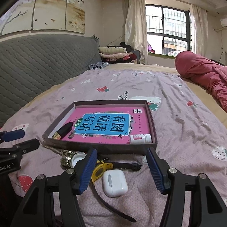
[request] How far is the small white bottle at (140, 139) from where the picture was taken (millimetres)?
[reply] 222 mm
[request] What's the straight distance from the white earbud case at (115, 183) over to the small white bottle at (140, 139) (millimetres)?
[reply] 108 mm
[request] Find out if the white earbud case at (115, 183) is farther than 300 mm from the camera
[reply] no
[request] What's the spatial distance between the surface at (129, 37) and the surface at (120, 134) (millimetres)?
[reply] 2768 mm
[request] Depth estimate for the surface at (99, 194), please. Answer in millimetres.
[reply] 152 mm
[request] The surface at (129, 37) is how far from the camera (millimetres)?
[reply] 2190 mm
